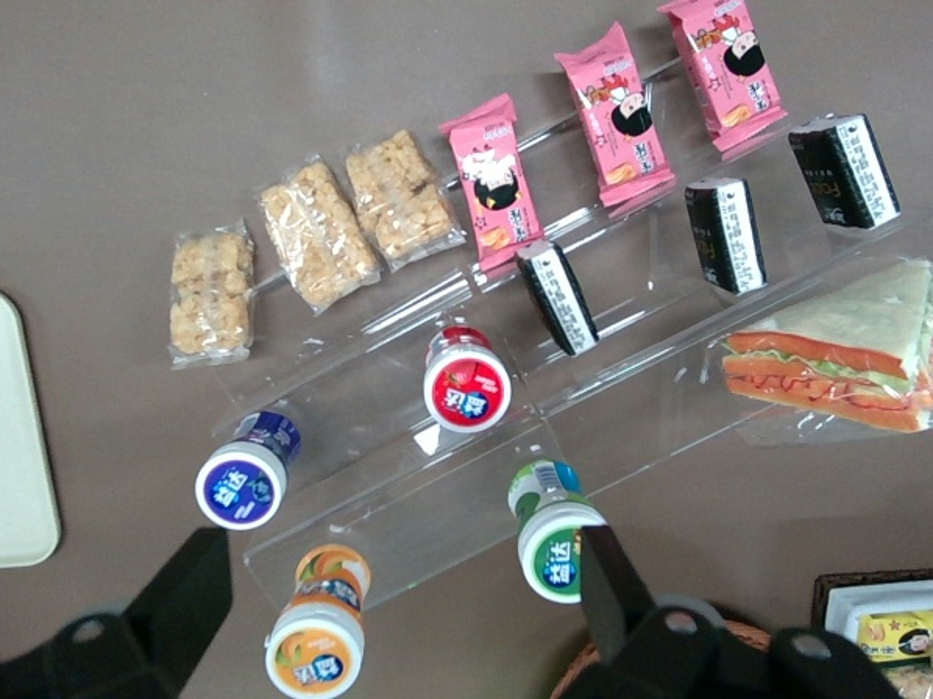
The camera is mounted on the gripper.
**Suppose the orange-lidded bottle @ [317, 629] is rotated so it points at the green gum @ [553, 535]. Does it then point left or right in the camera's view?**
right

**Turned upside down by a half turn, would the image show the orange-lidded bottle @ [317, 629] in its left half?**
no

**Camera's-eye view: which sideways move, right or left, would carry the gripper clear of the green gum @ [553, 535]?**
left

